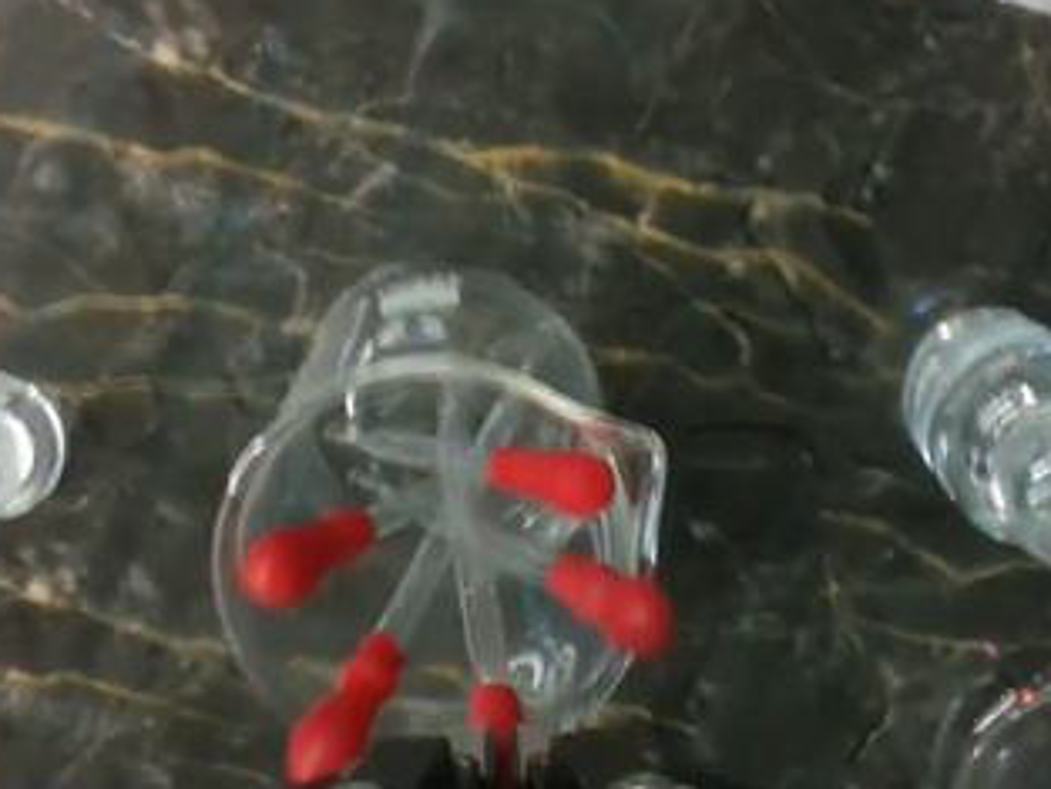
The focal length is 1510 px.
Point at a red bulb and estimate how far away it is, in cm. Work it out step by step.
Pixel: (559, 475)
Edge pixels: (495, 485), (612, 485)
Apparent span = 612 − 495 = 117 px
Actual span ≈ 2.5 cm
Depth = focal length × actual span / apparent span = 1510 × 2.5 / 117 = 32.3 cm
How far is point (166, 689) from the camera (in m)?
0.416
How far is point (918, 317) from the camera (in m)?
0.395
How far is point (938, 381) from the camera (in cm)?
37.8
